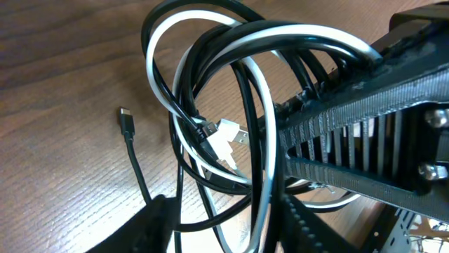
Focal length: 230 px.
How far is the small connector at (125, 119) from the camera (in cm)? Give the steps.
True span ≈ 2.4 cm
Endpoints: (124, 108), (129, 137)
Span in the image = √((129 − 124)² + (137 − 108)²) = 29 px
Depth = focal length × true span ÷ span in the image = 230 × 2.4 ÷ 29 = 19.0 cm
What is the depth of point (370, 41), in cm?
39.1
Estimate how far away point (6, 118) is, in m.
0.155
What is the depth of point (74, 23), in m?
0.176
